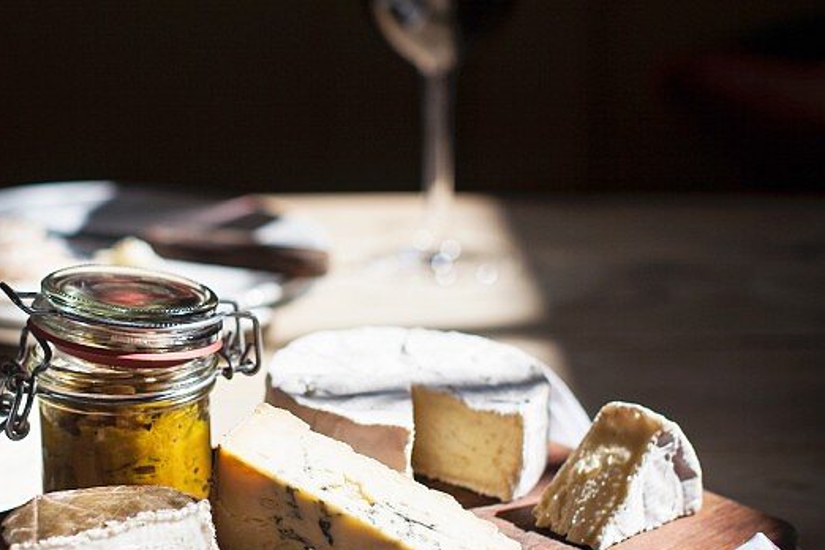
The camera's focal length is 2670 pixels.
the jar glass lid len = 6.6 cm.
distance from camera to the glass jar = 93.9 cm.
